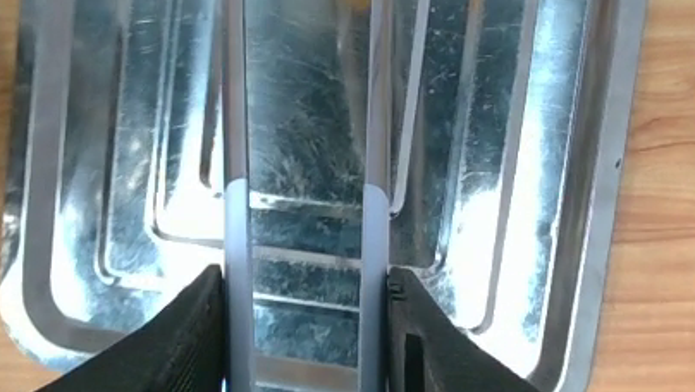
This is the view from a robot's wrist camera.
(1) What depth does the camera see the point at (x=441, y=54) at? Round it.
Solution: About 31 cm.
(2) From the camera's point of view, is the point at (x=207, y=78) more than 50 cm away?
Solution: No
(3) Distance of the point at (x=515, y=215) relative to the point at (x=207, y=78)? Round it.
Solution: They're about 14 cm apart.
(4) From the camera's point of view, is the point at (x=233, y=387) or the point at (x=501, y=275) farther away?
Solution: The point at (x=501, y=275), it's more distant.
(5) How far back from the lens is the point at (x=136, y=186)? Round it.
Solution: About 33 cm.
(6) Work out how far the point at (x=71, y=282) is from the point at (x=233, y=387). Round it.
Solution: My estimate is 23 cm.
